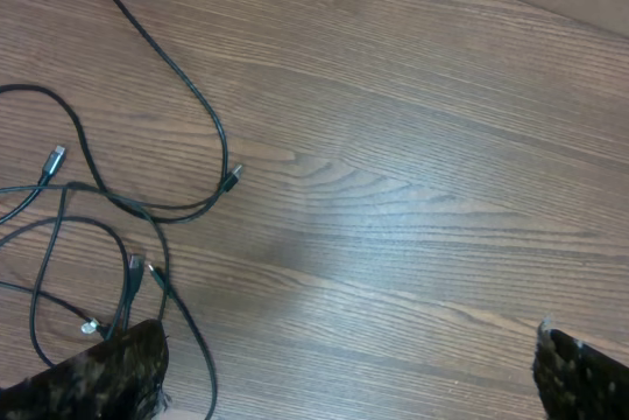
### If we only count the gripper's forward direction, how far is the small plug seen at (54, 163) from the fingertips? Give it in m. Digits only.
0.277

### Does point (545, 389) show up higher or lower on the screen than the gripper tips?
lower

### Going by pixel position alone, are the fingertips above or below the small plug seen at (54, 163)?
below

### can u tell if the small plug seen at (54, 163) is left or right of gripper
left

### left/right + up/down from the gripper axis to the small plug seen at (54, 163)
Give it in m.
left by 0.296; down by 0.048

